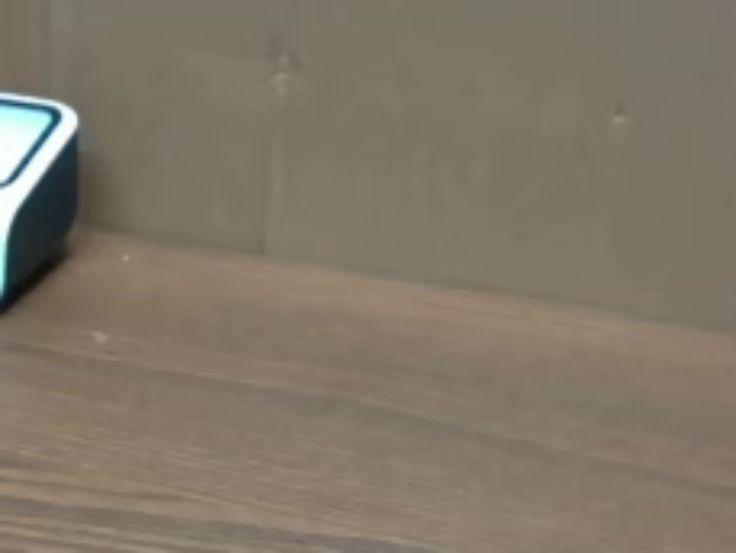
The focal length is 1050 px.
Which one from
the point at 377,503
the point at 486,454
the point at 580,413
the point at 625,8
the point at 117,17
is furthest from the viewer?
the point at 117,17

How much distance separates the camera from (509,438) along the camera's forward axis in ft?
1.595

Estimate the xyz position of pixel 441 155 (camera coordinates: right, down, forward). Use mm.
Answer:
(41, -69, 609)

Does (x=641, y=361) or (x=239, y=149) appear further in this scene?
(x=239, y=149)

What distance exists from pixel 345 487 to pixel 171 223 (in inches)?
10.88

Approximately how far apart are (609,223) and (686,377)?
0.099m

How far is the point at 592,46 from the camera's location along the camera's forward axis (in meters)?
0.572

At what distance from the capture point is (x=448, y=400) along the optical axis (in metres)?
0.511

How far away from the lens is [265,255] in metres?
0.651

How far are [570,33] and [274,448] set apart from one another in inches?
10.89

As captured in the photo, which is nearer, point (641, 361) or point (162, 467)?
point (162, 467)

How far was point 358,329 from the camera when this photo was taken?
56.9cm

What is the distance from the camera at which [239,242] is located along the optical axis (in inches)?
25.67

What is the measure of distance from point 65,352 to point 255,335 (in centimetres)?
10.0

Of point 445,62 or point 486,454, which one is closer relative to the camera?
point 486,454

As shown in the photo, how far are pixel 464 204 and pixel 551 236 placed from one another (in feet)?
0.172

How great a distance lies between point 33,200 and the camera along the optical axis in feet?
1.777

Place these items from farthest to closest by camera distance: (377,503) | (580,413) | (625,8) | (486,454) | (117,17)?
1. (117,17)
2. (625,8)
3. (580,413)
4. (486,454)
5. (377,503)

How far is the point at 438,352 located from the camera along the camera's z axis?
55.6cm

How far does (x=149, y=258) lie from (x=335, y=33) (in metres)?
0.174

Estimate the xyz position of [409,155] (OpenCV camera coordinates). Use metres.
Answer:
(0.022, -0.070, 0.612)

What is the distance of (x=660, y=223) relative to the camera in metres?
0.601

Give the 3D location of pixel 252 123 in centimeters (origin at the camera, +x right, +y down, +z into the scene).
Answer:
(-7.0, -9.1, 62.2)
